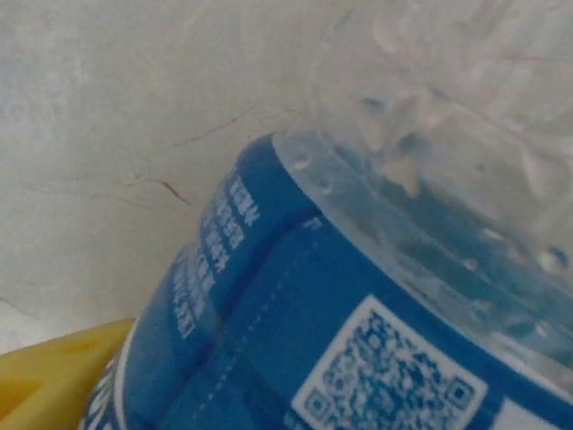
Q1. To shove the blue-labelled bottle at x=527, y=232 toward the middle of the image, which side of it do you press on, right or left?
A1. right

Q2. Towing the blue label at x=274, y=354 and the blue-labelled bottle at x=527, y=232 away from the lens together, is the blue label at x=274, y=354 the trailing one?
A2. yes

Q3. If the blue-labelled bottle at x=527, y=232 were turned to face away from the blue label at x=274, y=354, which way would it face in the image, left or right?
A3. right

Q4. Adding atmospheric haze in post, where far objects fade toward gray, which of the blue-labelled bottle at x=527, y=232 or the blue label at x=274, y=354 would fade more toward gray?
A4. the blue-labelled bottle

